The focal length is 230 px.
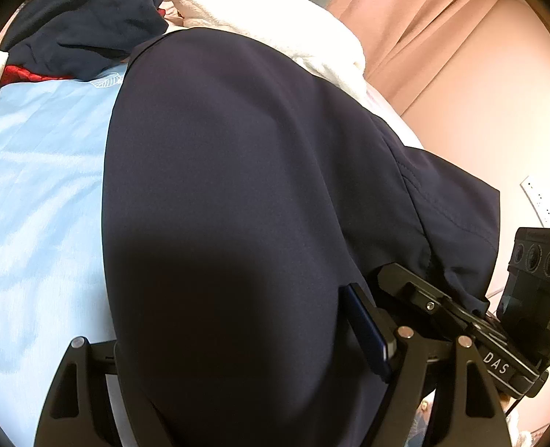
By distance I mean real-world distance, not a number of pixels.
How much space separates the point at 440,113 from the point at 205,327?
142.1 cm

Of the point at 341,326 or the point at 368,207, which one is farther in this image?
the point at 368,207

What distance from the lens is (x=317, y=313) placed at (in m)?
0.092

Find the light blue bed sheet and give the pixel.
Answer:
[34, 207]

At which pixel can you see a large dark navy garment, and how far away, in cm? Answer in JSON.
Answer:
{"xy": [236, 207], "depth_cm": 8.7}

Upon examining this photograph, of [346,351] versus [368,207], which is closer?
[346,351]

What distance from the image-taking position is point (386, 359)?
2.39 inches

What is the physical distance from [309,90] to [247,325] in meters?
0.158

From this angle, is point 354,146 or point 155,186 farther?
point 354,146

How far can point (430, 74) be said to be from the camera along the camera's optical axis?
3.005 ft

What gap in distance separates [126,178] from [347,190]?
126 mm

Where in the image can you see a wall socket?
(537, 196)

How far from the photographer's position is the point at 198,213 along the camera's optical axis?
3.14 inches

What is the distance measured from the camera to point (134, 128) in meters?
0.075

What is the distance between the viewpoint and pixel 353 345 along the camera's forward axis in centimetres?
9.6

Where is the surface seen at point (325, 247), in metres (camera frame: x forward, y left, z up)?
(0.108, -0.025, -0.012)

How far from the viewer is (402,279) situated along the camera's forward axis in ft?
0.405

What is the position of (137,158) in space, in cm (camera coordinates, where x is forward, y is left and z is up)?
(7.3, 5.3, 2.6)

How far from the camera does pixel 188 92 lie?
0.089 metres

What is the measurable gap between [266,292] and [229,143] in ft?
0.211
